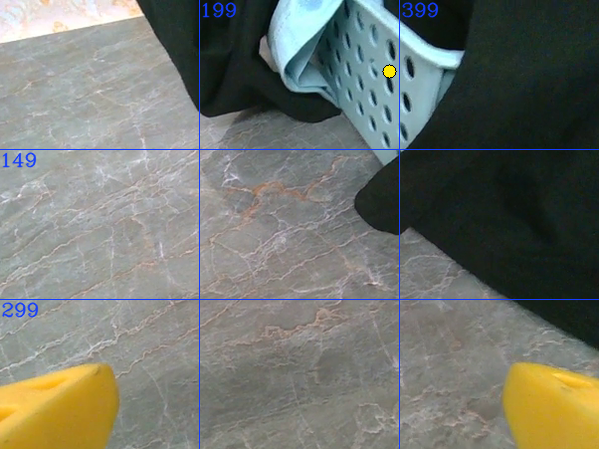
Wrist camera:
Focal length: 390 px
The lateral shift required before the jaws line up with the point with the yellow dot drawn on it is 1.3 inches right.
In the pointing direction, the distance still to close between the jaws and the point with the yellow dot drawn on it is 4.0 inches.
